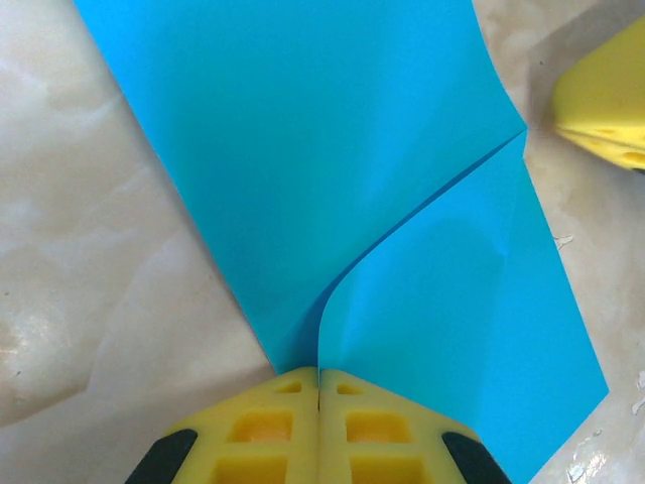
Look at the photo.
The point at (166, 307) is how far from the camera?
Roughly 0.083 meters.
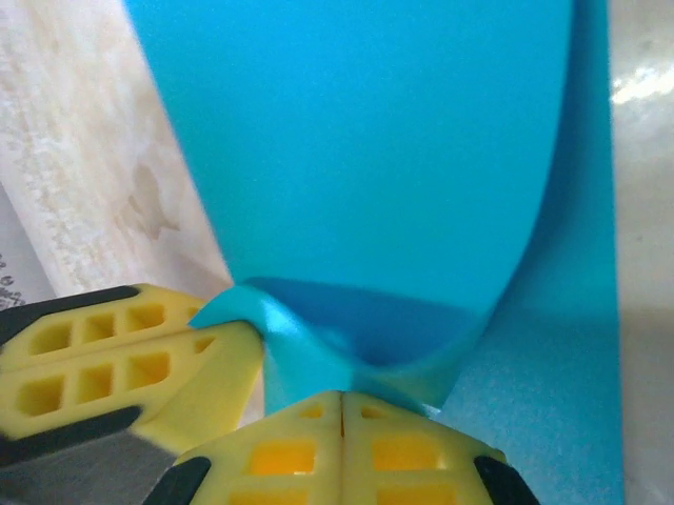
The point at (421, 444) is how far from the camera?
Roughly 0.071 meters.
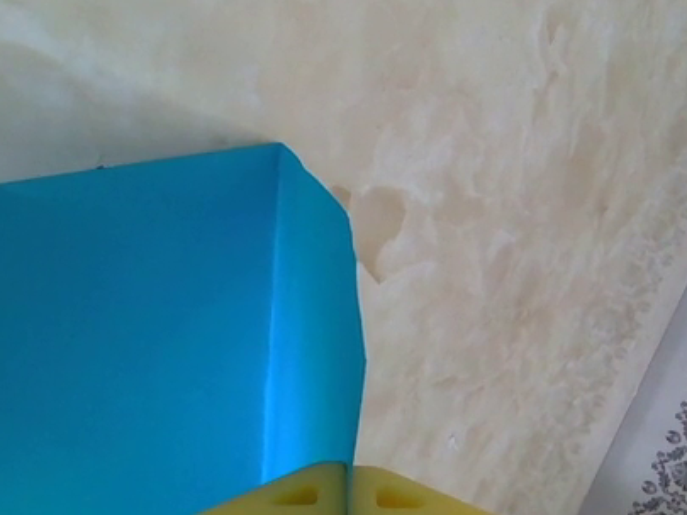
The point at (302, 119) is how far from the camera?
Roughly 0.155 meters.
